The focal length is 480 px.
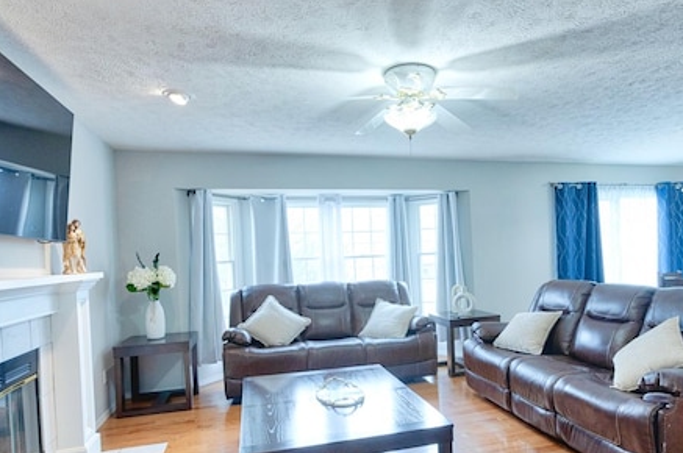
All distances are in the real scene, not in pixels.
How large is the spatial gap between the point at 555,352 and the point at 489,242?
6.90 ft

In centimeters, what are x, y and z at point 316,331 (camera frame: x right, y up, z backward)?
(-24, -106, -473)

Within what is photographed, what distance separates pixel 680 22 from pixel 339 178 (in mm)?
3442

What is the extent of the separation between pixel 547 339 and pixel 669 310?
1011 millimetres

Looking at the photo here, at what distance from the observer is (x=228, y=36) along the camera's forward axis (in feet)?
7.76

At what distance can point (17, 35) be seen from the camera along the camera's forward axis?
2.39m

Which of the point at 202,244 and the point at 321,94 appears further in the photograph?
the point at 202,244

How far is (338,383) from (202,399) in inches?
77.6

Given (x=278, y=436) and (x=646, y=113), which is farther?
(x=646, y=113)

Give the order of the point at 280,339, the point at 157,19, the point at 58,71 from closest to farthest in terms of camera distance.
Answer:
the point at 157,19, the point at 58,71, the point at 280,339

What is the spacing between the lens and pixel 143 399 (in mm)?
4450

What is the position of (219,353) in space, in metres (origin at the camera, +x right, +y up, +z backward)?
(-1.24, -1.33, -4.99)

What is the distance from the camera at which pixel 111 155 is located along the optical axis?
4668 millimetres

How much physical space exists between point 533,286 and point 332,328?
8.61 ft

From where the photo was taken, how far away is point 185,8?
6.93 feet

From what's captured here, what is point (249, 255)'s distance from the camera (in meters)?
5.39

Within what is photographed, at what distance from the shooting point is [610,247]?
5.89 m

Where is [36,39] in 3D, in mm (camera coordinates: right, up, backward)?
(-1398, 853, -2435)

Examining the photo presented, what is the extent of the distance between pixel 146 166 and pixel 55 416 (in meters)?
2.51

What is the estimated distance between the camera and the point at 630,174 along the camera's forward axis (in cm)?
599

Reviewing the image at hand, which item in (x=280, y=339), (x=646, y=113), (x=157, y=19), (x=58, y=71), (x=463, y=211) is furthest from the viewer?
(x=463, y=211)

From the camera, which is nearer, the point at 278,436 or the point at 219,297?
the point at 278,436

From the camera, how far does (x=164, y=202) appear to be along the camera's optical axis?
4.80 meters
